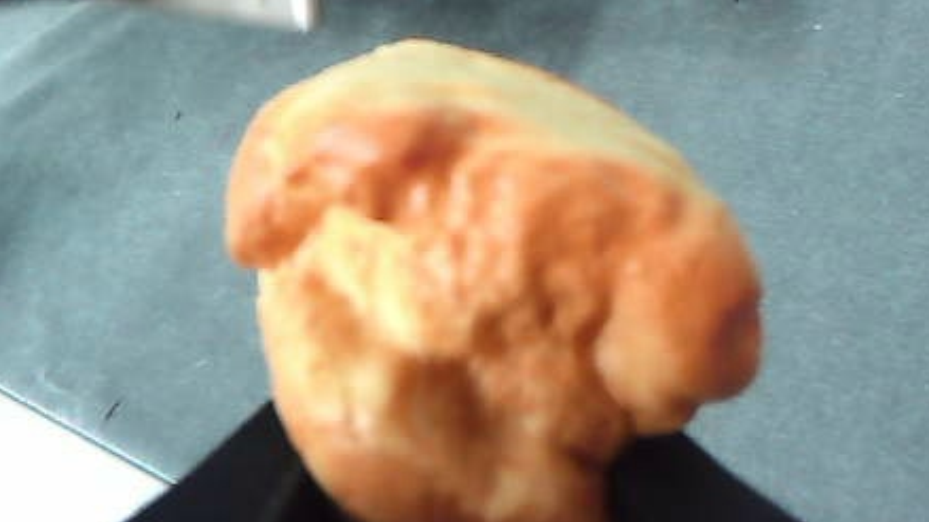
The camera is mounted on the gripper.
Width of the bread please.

approx. 1.8 inches

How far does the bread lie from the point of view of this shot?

approx. 3.1 inches

